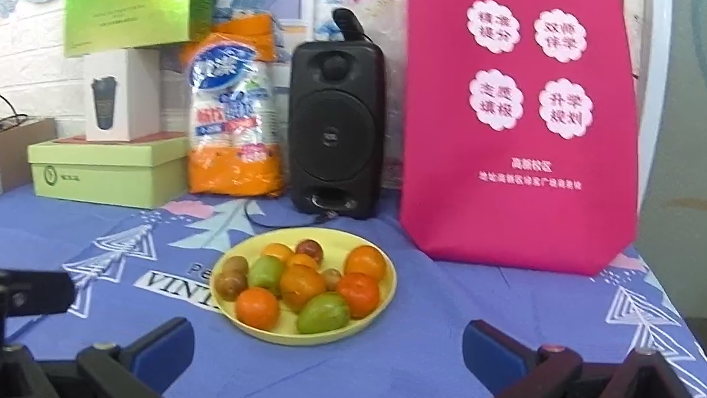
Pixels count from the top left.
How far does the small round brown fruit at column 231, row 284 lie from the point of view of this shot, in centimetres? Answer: Somewhere near 39.6 cm.
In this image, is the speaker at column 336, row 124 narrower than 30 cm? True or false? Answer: True.
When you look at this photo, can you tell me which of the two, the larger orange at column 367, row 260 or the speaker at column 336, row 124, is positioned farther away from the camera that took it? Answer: I think the speaker.
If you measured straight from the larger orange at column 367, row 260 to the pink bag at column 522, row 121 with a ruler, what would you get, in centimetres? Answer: About 24.7 cm, straight-line.
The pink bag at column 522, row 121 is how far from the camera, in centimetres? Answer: 44.8 cm, roughly.
